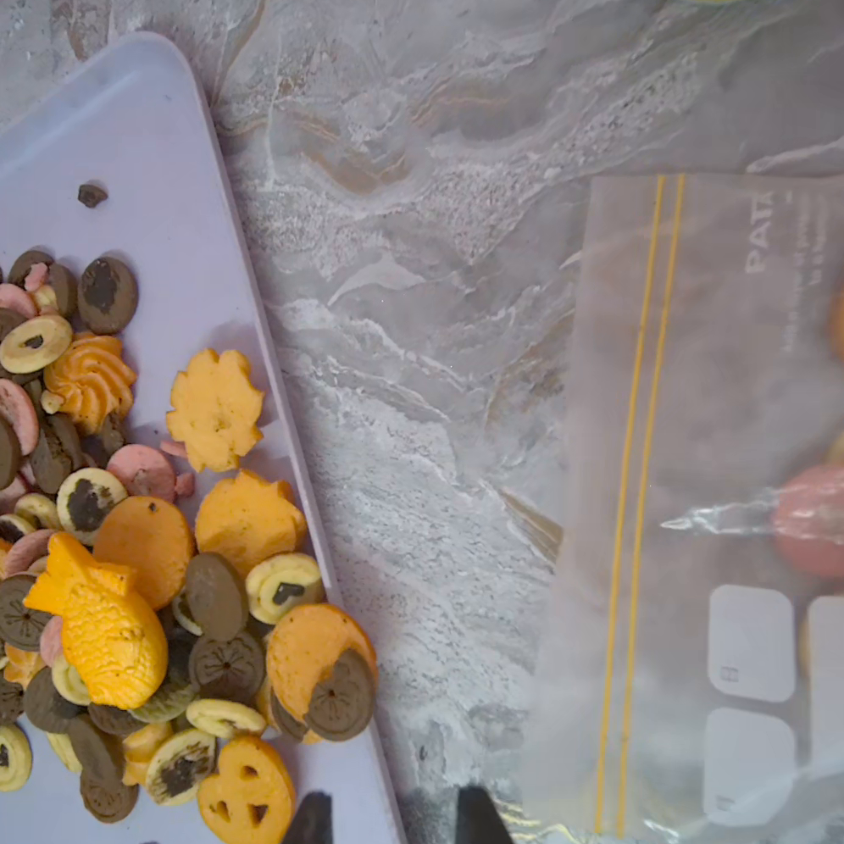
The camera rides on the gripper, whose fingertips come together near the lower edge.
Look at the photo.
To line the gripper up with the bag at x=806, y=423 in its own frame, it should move 0.123 m to the right and 0.031 m up.
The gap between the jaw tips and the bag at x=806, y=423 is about 0.162 m.
